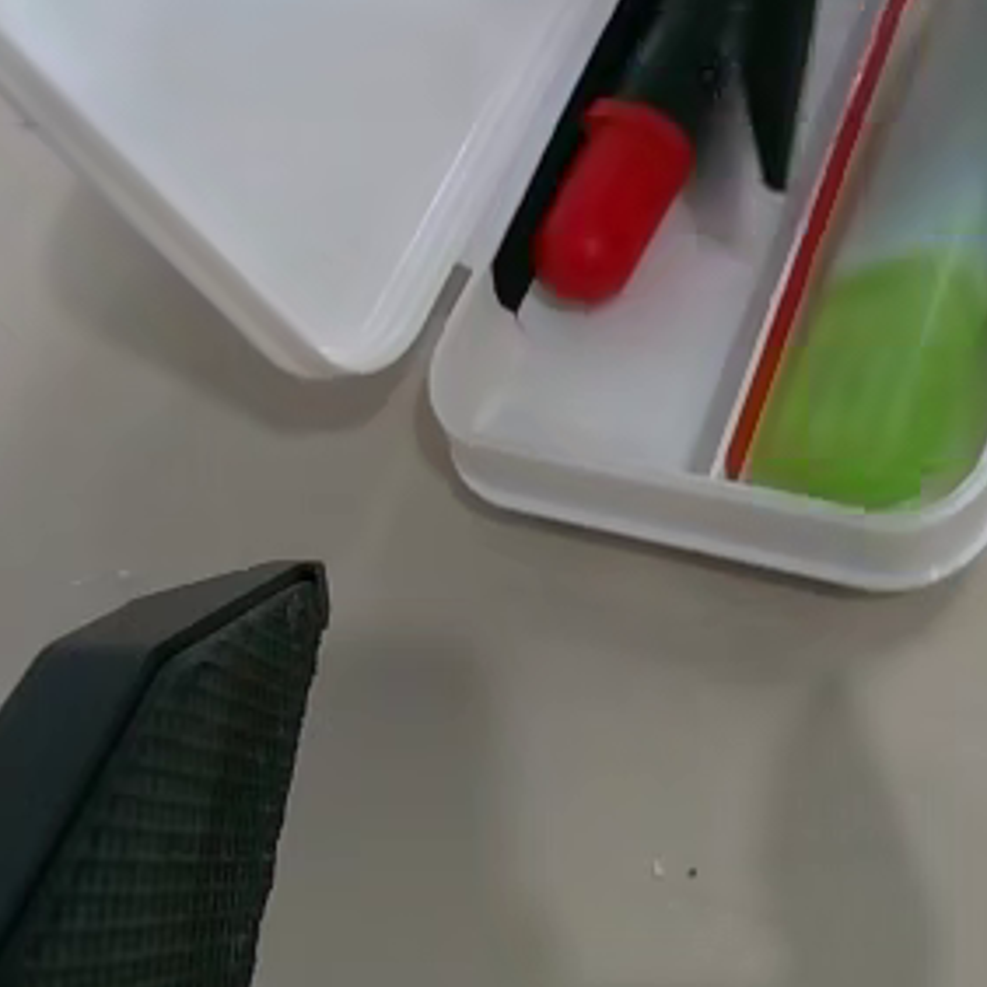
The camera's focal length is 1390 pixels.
Prompt: What's the physical length of the red marker at (621, 201)? Tell me briefly.
Response: Estimated 1.4 inches.

Prompt: Looking at the picture, what's the actual width of the red marker at (621, 201)? Tell me briefly.
Response: Roughly 0.7 inches.

Prompt: Tell me the distance between the camera and the red marker at (621, 201). Tell me briefly.
Response: Its depth is about 9.0 inches.

Prompt: Give me the depth of the green marker at (925, 274). Tell me briefly.
Response: Approximately 8.3 inches.

